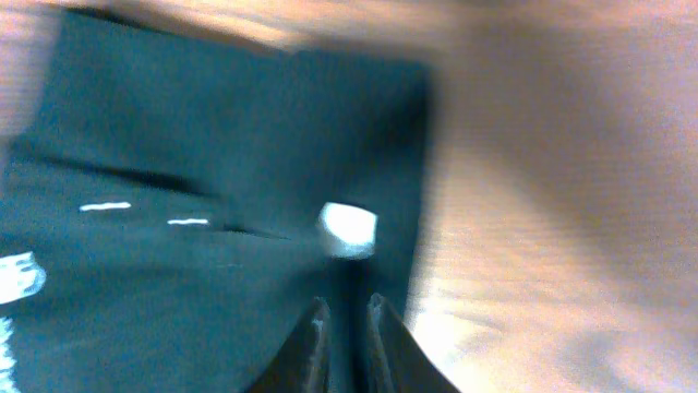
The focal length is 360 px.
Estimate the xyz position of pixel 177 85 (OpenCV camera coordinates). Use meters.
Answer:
(-0.091, -0.059, 0.189)

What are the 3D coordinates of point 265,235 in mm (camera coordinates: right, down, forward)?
(-41, 20, 180)

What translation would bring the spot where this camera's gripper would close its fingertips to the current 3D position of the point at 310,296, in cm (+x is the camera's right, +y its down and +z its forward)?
(-1.8, 1.6, 8.2)

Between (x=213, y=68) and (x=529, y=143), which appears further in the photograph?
(x=529, y=143)

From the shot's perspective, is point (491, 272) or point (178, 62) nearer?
point (178, 62)

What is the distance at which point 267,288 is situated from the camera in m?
0.178

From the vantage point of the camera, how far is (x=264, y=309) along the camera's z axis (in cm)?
17.8

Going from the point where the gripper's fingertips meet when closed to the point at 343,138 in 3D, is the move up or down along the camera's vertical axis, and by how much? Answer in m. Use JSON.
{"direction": "up", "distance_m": 0.064}

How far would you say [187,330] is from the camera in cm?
17.7

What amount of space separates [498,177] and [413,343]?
0.168m

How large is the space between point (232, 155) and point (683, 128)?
0.257 metres

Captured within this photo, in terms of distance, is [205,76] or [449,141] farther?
[449,141]

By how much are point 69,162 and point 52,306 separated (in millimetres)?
73

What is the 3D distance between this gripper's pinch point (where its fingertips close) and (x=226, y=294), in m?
0.104

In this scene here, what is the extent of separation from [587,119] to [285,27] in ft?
0.623

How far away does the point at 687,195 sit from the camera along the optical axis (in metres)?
0.205

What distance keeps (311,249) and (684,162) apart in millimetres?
222

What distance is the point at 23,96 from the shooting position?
224 mm

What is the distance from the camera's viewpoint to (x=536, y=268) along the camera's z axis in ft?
0.689

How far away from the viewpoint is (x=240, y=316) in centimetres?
17.8

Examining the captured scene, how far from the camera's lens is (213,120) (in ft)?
0.610

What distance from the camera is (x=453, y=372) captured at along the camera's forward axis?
213 millimetres

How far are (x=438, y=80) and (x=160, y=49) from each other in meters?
0.159

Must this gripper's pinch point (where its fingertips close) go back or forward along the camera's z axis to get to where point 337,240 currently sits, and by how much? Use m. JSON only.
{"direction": "forward", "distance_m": 0.082}

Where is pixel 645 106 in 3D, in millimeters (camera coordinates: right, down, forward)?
(176, -52, 206)
